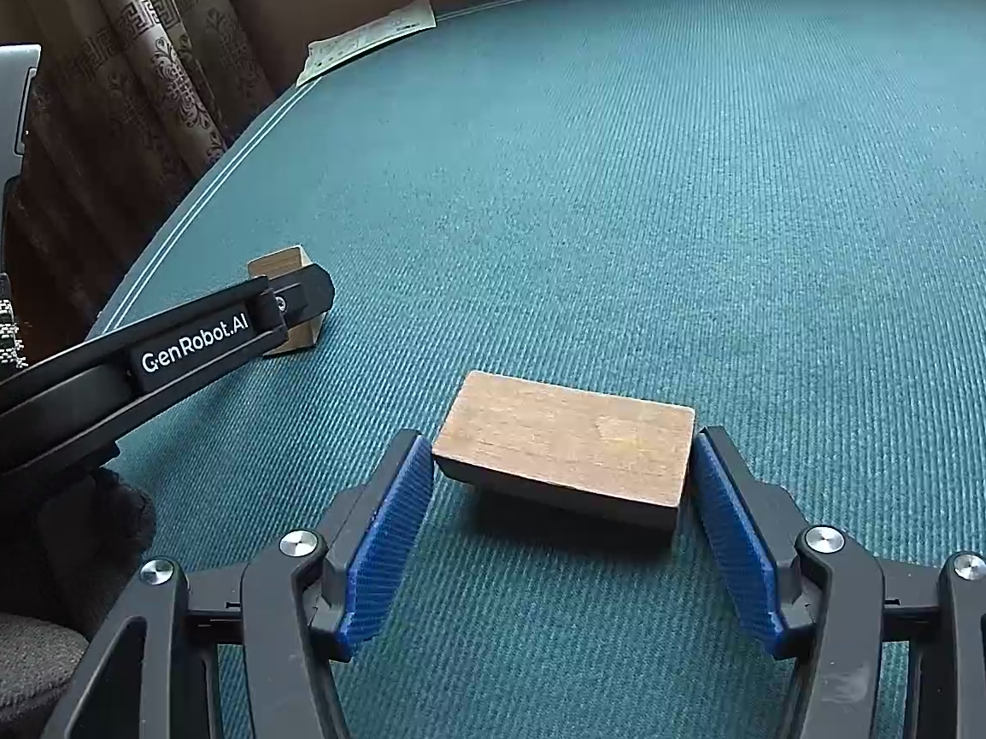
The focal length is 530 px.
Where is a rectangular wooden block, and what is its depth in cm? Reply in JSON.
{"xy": [560, 446], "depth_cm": 11.6}
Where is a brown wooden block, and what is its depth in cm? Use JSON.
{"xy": [294, 257], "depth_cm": 18.5}
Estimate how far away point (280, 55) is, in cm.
60.7
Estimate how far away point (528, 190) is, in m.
0.218
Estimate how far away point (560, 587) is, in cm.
11.2
